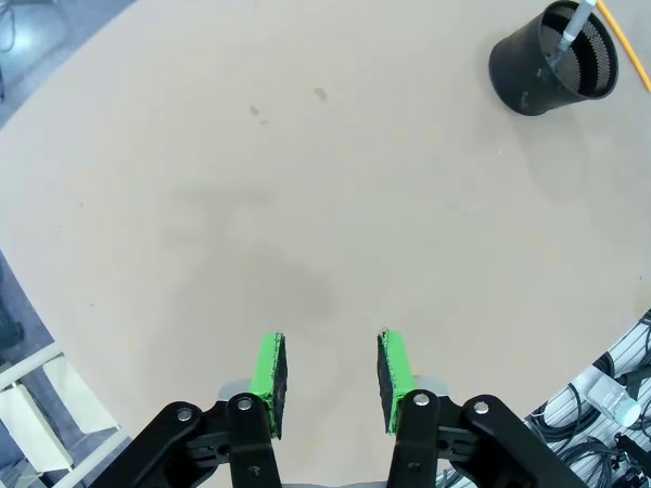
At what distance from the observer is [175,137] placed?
321 mm

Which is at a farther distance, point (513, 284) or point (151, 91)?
point (513, 284)

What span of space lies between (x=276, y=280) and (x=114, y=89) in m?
0.236

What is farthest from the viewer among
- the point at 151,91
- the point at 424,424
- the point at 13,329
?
the point at 13,329

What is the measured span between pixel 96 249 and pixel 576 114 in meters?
0.496

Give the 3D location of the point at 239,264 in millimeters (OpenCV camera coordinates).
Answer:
(-76, 18, 341)

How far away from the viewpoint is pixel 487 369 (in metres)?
0.366

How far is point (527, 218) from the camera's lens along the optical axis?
0.344m

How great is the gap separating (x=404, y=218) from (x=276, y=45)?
190 mm

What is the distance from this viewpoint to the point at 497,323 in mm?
359

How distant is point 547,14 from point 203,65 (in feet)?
0.956

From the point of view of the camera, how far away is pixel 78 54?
0.302 meters

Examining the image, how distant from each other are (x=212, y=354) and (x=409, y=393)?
0.928 feet

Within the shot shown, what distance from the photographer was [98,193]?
1.068 feet

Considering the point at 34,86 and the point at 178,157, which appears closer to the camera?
the point at 178,157

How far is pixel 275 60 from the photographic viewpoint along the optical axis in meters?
0.315

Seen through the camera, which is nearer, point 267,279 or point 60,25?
point 267,279

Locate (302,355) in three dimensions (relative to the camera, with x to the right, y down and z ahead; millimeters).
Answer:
(-22, 103, 356)

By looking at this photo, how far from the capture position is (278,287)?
1.133ft

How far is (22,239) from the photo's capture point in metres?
0.327

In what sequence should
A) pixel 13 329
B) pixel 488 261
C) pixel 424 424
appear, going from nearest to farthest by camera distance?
1. pixel 424 424
2. pixel 488 261
3. pixel 13 329

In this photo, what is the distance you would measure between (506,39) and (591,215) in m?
0.199

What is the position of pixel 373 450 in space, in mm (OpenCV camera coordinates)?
(52, 219, 376)
